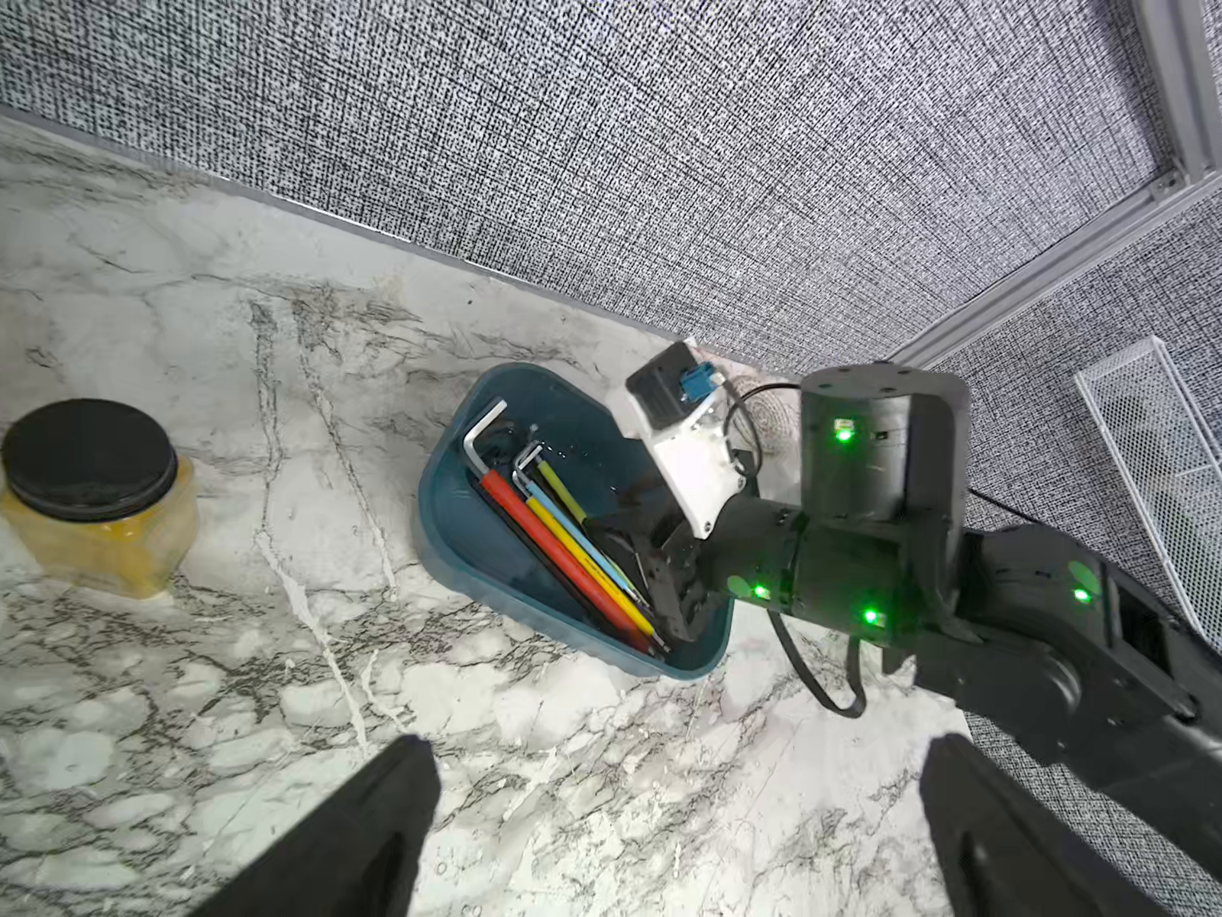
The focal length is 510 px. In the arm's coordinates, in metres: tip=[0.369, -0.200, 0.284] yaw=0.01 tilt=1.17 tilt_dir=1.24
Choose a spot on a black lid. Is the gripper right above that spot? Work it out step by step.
Black lid: pixel (100, 508)
Going straight down, the gripper lands at: (359, 802)
Error right in the picture ≈ -0.128 m
Error up in the picture ≈ 0.080 m
Picture right, in the arm's axes = (cos(yaw), sin(yaw)) = (cos(0.01), sin(0.01)) = (1.000, 0.010)
Picture up, in the arm's axes = (-sin(yaw), cos(yaw)) = (-0.010, 1.000)
Move = error right × picture right + error up × picture up = -0.128 × (1.000, 0.010) + 0.080 × (-0.010, 1.000) = (-0.129, 0.079) m
New position = tip + move = (0.369, -0.200) + (-0.129, 0.079) = (0.240, -0.121) m
Distance to move = √((-0.129)² + 0.079²) = 0.151 m
Lined up (within 0.02 m)? 0.151 ≥ 0.02, so no
